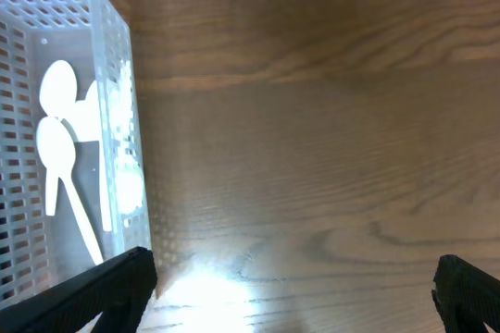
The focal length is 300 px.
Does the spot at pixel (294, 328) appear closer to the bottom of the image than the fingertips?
yes
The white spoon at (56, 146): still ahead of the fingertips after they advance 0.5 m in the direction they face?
no
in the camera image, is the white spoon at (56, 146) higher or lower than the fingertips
higher
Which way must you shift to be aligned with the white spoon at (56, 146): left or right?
left
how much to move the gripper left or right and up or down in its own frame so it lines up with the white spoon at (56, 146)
left: 0.255 m, down: 0.043 m
